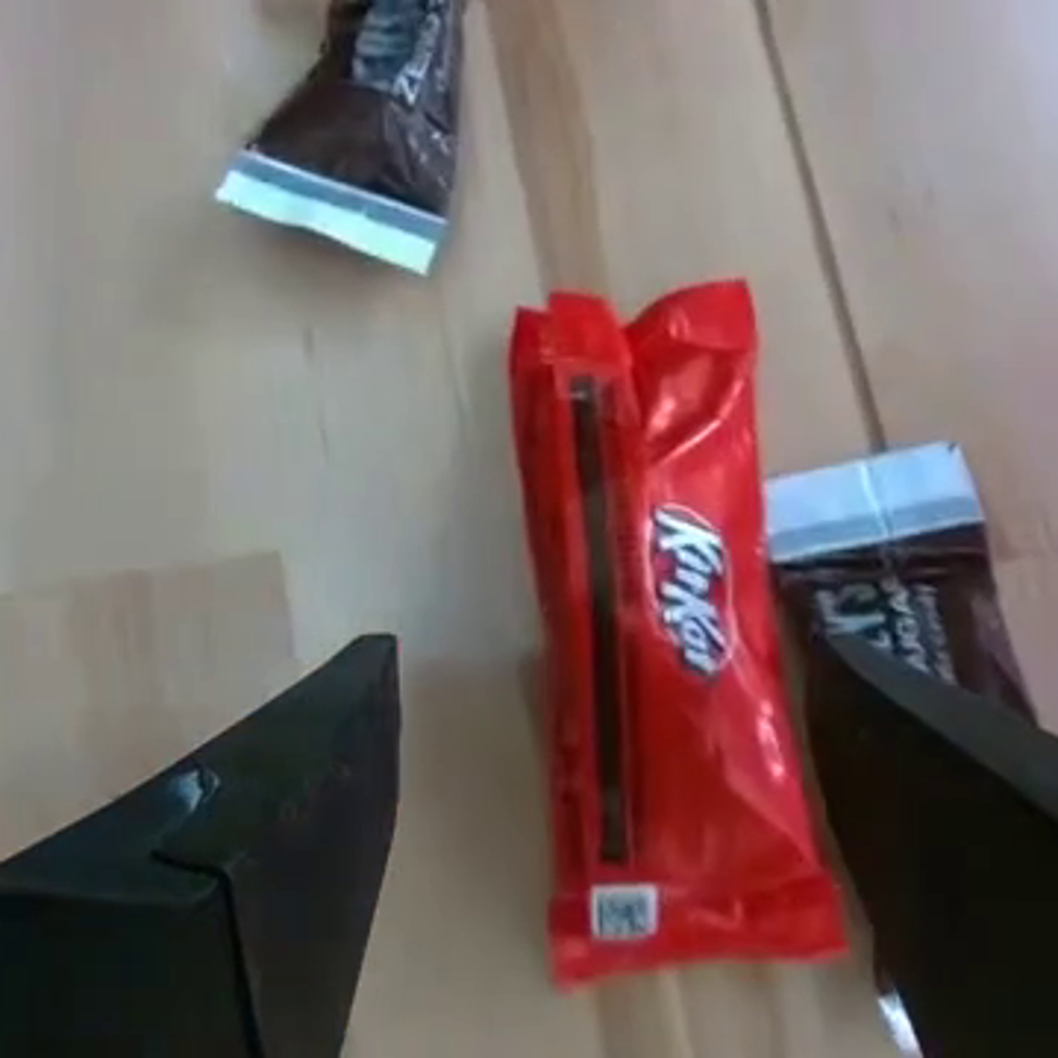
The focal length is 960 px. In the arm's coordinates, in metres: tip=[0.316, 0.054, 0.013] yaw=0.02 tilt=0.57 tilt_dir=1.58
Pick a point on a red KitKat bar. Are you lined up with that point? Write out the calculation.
Red KitKat bar: pixel (668, 615)
Going straight down, the gripper lands at: (620, 686)
Gap right in the picture ≈ 0.005 m
Gap up in the picture ≈ 0.008 m
Picture right, in the arm's axes = (cos(yaw), sin(yaw)) = (cos(0.02), sin(0.02)) = (1.000, 0.020)
Picture up, in the arm's axes = (-sin(yaw), cos(yaw)) = (-0.020, 1.000)
Move = gap right * picture right + gap up * picture up = 0.005 * (1.000, 0.020) + 0.008 * (-0.020, 1.000) = (0.005, 0.008) m
New position = tip + move = (0.316, 0.054) + (0.005, 0.008) = (0.321, 0.062) m
Length of the move = sqrt(0.005^2 + 0.008^2) = 0.009 m
Lined up (within 0.02 m)? 0.009 < 0.02, so yes
